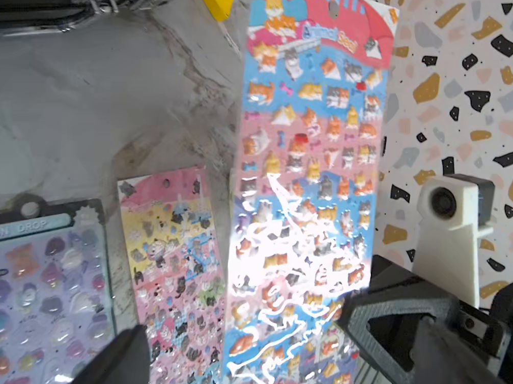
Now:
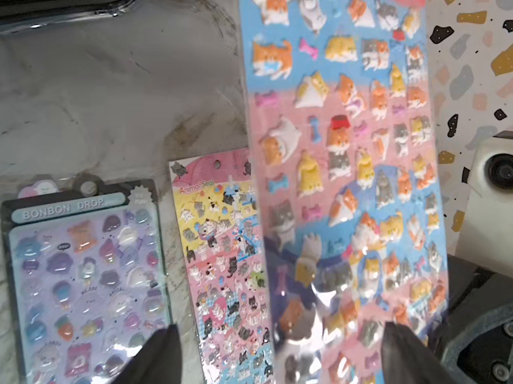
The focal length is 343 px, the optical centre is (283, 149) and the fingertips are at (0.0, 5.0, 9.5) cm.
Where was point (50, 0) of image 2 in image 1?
out of view
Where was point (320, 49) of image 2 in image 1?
[295, 90]
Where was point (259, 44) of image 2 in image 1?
[253, 84]
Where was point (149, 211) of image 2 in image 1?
[96, 232]
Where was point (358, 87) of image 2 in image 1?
[318, 117]
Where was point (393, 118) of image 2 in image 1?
[344, 142]
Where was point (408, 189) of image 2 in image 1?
[346, 193]
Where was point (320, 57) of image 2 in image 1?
[294, 95]
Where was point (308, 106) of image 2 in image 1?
[279, 124]
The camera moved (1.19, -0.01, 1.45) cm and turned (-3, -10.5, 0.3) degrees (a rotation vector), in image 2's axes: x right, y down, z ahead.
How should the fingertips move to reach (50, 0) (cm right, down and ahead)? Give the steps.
Same point in image 1: out of view, so can't triangulate
Depth by eye ≈ 20.1 cm
Right of the camera ≈ -13.7 cm
Down from the camera ≈ -8.3 cm
Offset = (right, down, depth) − fingertips = (-13.7, -8.3, 20.1) − (0.0, 5.0, 9.5) = (-13.7, -13.3, 10.6) cm
Is that point where the fingertips would close? no
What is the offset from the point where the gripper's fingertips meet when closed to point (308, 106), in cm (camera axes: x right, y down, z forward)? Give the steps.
Same point in image 1: (279, 124)
Lens distortion: small
Without the rotation = (279, 124) rotated by (3, 10.5, -0.3) degrees = (342, 105)
Shift in x = 342 − 308 = 34 px
Pixels from centre = 342 − 283 = 59 px
Depth = (focal length × move right − pixels from centre × move ahead) ÷ shift = (343 × 1.19 − 59 × 1.45) ÷ 34 = (408.17 − 85.55) ÷ 34 = 322.62 ÷ 34 = 9.5 cm
Right of the camera = (x − centre x) × depth ÷ focal length = (308 − 283) × 9.5 ÷ 343 = 0.7 cm
Down from the camera = (y − centre y) × depth ÷ focal length = (106 − 149) × 9.5 ÷ 343 = -1.2 cm
Offset = (right, down, depth) − fingertips = (0.7, -1.2, 9.5) − (0.0, 5.0, 9.5) = (0.7, -6.2, 0.0) cm
Is that point where the fingertips would close? no
